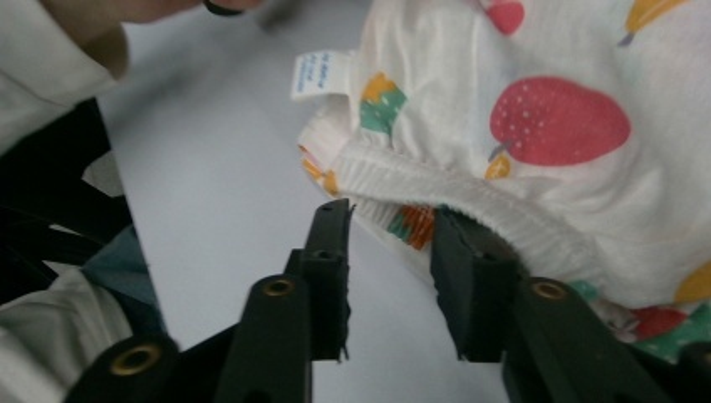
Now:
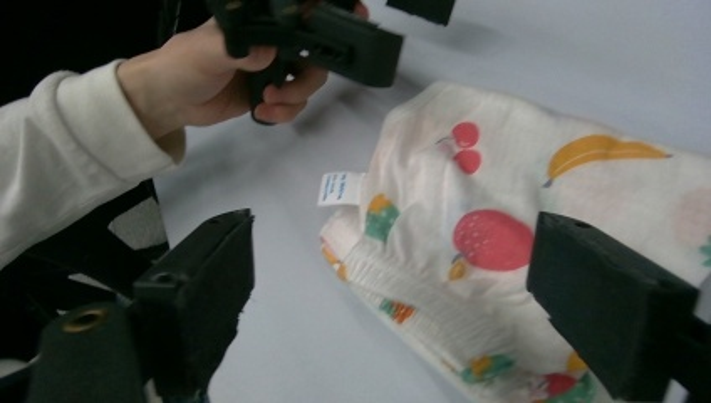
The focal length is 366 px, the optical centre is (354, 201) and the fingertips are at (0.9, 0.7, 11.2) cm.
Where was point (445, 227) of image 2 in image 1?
[475, 112]
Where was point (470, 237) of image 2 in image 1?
[517, 119]
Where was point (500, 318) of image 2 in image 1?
[575, 228]
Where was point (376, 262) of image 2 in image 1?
[379, 161]
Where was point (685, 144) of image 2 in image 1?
out of view
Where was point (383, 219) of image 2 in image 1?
[384, 107]
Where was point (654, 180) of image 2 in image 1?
out of view
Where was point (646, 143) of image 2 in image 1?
out of view
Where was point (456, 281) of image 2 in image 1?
[501, 180]
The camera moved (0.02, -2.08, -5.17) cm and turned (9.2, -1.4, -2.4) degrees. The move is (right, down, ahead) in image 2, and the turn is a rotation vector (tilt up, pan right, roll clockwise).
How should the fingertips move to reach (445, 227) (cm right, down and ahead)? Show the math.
Same point in image 1: (475, 112)
Lens distortion: small
Without the rotation = (475, 112) rotated by (-9.2, 1.4, 2.4) degrees = (484, 177)
Parallax in y = 177 - 227 = -50 px
Pixels from centre = 177 - 201 = -24 px
Depth = (focal length · move down - pixels from centre · move ahead) / parallax = (366 · (-2.08) - (-24) · (-5.17)) / (-50) = (-761.28 - 124.08) / (-50) = -885.36 / (-50) = 17.7 cm
Right of the camera = (x - centre x) · depth / focal length = (445 - 354) · 17.7 / 366 = 4.4 cm
Down from the camera = (y - centre y) · depth / focal length = (227 - 201) · 17.7 / 366 = 1.3 cm
From the fingertips = (right, down, depth) - fingertips = (4.4, 1.3, 17.7) - (0.9, 0.7, 11.2) = (3.5, 0.6, 6.5) cm
If I closed now, would that point be between the fingertips? no
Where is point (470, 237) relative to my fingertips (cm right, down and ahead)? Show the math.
Same point in image 1: (517, 119)
Lens distortion: small
Without the rotation = (517, 119) rotated by (-9.2, 1.4, 2.4) degrees = (526, 185)
Parallax in x = 526 - 470 = 56 px
Pixels from centre = 526 - 354 = 172 px
Depth = (focal length · move right - pixels from centre · move ahead) / parallax = (366 · 0.02 - 172 · (-5.17)) / 56 = (7.32 - (-889.24)) / 56 = 896.56 / 56 = 16.0 cm
Right of the camera = (x - centre x) · depth / focal length = (470 - 354) · 16.0 / 366 = 5.1 cm
Down from the camera = (y - centre y) · depth / focal length = (237 - 201) · 16.0 / 366 = 1.6 cm
From the fingertips = (right, down, depth) - fingertips = (5.1, 1.6, 16.0) - (0.9, 0.7, 11.2) = (4.2, 0.9, 4.8) cm
If I closed now, would that point be between the fingertips? no
